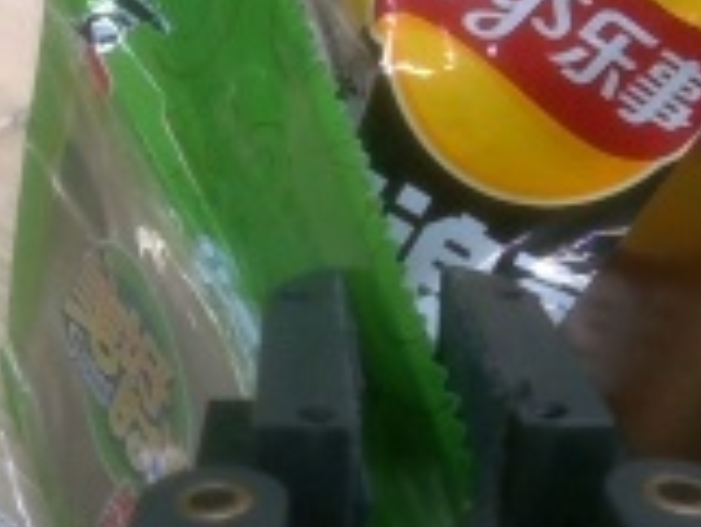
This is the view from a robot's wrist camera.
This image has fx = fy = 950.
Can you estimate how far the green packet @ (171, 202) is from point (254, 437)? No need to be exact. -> 6cm.
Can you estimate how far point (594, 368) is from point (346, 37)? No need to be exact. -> 8cm.
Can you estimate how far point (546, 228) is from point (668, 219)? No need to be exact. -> 4cm.
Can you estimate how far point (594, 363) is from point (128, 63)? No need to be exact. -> 8cm.
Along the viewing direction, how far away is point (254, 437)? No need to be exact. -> 7cm.
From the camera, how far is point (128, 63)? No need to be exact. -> 14cm.
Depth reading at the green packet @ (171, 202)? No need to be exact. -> 13cm.
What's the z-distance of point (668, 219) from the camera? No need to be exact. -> 11cm.
